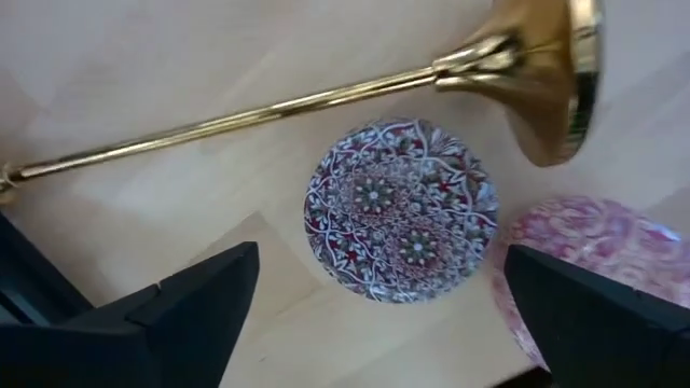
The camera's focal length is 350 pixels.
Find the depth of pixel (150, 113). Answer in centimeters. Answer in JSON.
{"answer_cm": 14.9}
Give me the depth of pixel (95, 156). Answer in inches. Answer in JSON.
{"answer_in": 6.2}
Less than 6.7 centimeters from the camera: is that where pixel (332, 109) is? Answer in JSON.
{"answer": false}
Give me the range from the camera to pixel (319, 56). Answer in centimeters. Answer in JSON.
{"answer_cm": 13.7}
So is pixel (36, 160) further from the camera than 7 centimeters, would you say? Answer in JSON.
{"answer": true}
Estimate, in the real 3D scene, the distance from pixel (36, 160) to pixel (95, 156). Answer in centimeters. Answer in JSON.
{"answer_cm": 3.1}
